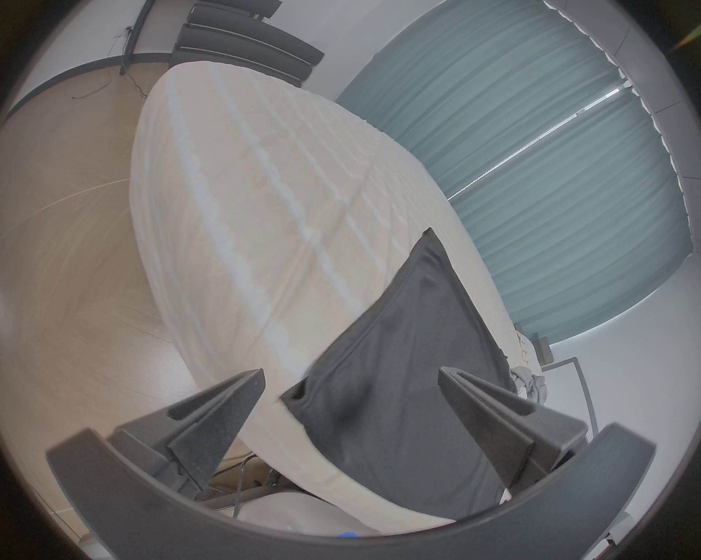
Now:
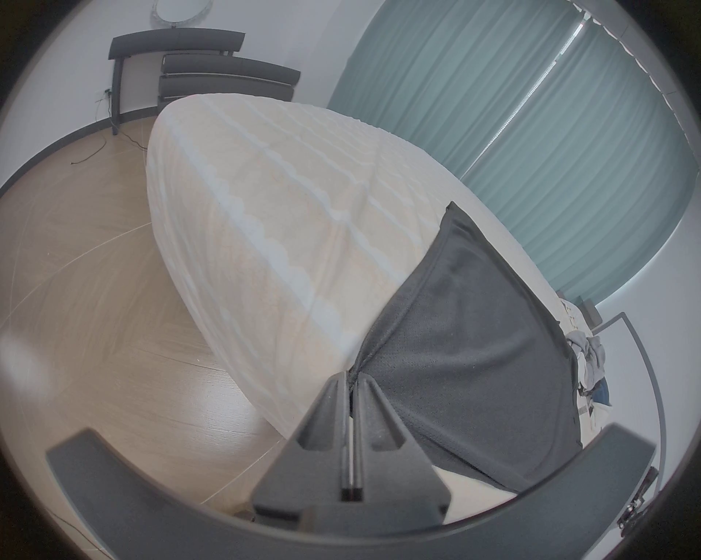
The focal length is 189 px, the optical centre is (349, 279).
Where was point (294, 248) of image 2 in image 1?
[259, 266]
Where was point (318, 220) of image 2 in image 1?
[289, 237]
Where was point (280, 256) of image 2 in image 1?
[245, 272]
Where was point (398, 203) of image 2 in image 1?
[375, 224]
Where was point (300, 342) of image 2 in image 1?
[251, 354]
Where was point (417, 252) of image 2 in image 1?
[378, 279]
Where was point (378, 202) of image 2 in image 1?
[354, 221]
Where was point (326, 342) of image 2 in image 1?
[273, 358]
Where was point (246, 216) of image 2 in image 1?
[219, 223]
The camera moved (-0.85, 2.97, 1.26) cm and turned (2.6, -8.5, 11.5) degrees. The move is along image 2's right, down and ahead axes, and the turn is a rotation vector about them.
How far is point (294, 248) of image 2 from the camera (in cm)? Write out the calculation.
Same point in image 1: (259, 266)
Lens distortion: small
Without the rotation = (259, 266) rotated by (-2.6, 8.5, -11.5) degrees = (291, 290)
Shift in y = 290 - 248 = 42 px
Pixels from centre = 290 - 279 = 11 px
Depth = (focal length * move down - pixels from centre * move ahead) / shift = (189 * 2.97 - 11 * 1.26) / 42 = (561.33 - 13.86) / 42 = 547.47 / 42 = 13.0 cm
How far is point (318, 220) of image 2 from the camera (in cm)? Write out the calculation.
Same point in image 1: (289, 237)
Lens distortion: small
Without the rotation = (289, 237) rotated by (-2.6, 8.5, -11.5) degrees = (313, 257)
Shift in y = 257 - 220 = 37 px
Pixels from centre = 257 - 279 = -22 px
Depth = (focal length * move down - pixels from centre * move ahead) / shift = (189 * 2.97 - (-22) * 1.26) / 37 = (561.33 - (-27.72)) / 37 = 589.05 / 37 = 15.9 cm
